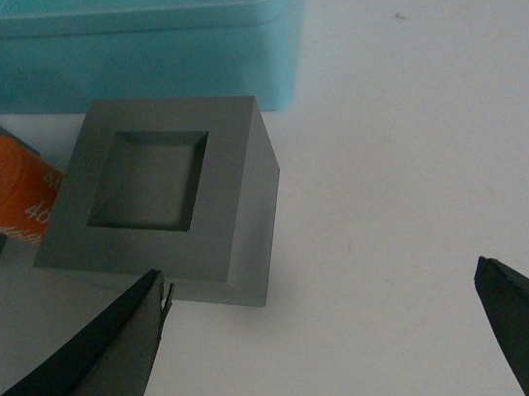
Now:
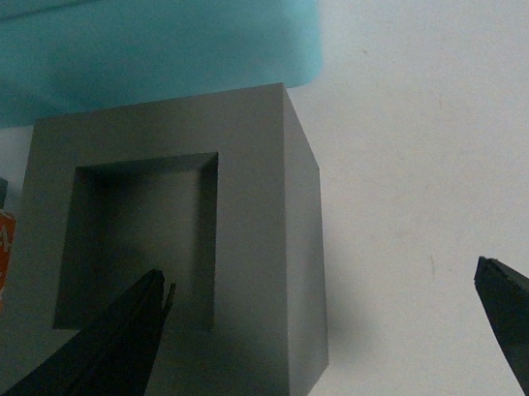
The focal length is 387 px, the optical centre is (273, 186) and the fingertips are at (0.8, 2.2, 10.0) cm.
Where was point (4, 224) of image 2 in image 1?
[50, 169]
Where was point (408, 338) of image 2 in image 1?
[323, 296]
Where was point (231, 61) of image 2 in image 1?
[227, 84]
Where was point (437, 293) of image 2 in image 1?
[350, 265]
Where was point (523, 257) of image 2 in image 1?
[415, 249]
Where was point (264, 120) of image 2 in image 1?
[238, 116]
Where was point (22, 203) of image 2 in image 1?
[75, 149]
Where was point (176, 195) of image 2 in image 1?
[177, 158]
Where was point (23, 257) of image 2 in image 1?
[72, 181]
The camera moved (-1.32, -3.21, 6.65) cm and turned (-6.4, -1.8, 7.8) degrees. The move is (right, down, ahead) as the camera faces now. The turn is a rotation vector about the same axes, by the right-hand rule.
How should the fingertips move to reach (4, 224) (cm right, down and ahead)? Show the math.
Same point in image 1: (50, 169)
Lens distortion: small
Without the rotation = (50, 169) rotated by (6.4, 1.8, -7.8) degrees = (61, 156)
Shift in y = 156 - 224 = -68 px
Pixels from centre = 156 - 186 = -30 px
Depth = (focal length * move down - pixels from centre * move ahead) / shift = (387 * (-3.21) - (-30) * 6.65) / (-68) = (-1242.27 - (-199.5)) / (-68) = -1042.77 / (-68) = 15.3 cm
Right of the camera: about -10.8 cm
Down from the camera: about 1.5 cm
From the fingertips = (right, down, depth) - fingertips = (-10.8, 1.5, 15.3) - (0.8, 2.2, 10.0) = (-11.6, -0.7, 5.3) cm
Between the fingers? no
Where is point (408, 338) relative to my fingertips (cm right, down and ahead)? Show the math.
Same point in image 1: (323, 296)
Lens distortion: small
Without the rotation = (323, 296) rotated by (6.4, 1.8, -7.8) degrees = (345, 243)
Shift in y = 243 - 338 = -95 px
Pixels from centre = 243 - 186 = 57 px
Depth = (focal length * move down - pixels from centre * move ahead) / shift = (387 * (-3.21) - 57 * 6.65) / (-95) = (-1242.27 - 379.05) / (-95) = -1621.32 / (-95) = 17.1 cm
Right of the camera = (x - centre x) * depth / focal length = (408 - 273) * 17.1 / 387 = 6.0 cm
Down from the camera = (y - centre y) * depth / focal length = (338 - 186) * 17.1 / 387 = 6.7 cm
From the fingertips = (right, down, depth) - fingertips = (6.0, 6.7, 17.1) - (0.8, 2.2, 10.0) = (5.2, 4.5, 7.1) cm
Between the fingers? no
